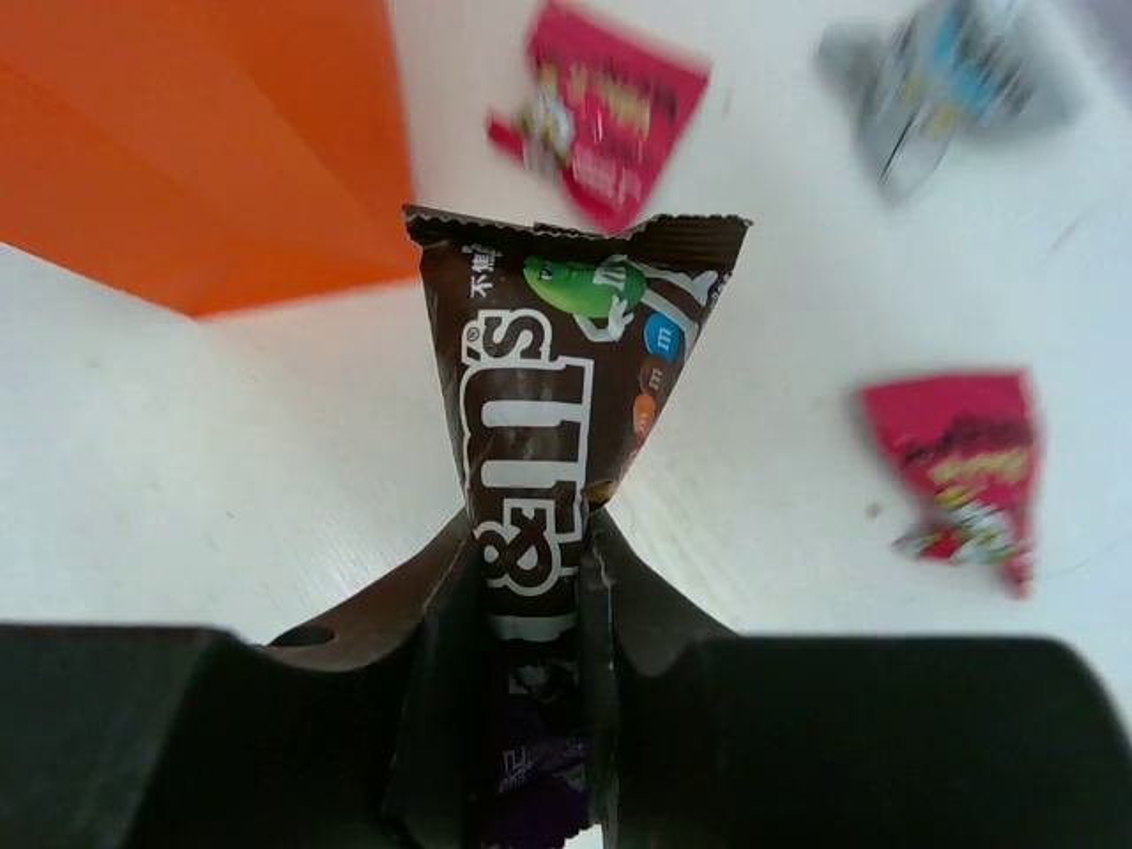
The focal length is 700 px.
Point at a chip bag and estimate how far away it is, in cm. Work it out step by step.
Location: (957, 434)
Edges: (944, 376), (974, 561)
Span in pixels = sqrt((974 - 944)^2 + (561 - 376)^2) = 187 px
True span ≈ 8.0 cm
Distance from the camera = focal length * true span / span in pixels = 700 * 8.0 / 187 = 29.9 cm
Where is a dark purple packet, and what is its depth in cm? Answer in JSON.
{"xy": [563, 328], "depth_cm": 11.1}
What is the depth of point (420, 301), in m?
0.314
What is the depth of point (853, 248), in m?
0.308
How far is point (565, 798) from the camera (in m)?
0.115
